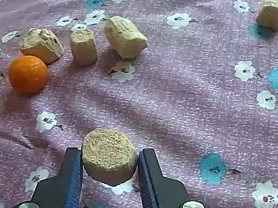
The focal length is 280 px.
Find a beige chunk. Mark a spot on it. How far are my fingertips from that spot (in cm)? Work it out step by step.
Where the fingertips would meet: at (109, 160), depth ≈ 12.9 cm
Beige chunk: at (109, 155), depth ≈ 11.7 cm
Forward = object depth - fingertip depth = 11.7 - 12.9 = -1.2 cm
Right of the fingertips ≈ 0.0 cm
Down from the fingertips ≈ -0.6 cm
Straight-line distance = √(forward² + right² + down²) = √((-1.2)² + 0.0² + (-0.6)²) = 1.3 cm
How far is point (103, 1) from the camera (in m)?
0.316
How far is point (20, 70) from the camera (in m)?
0.230
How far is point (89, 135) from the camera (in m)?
0.125
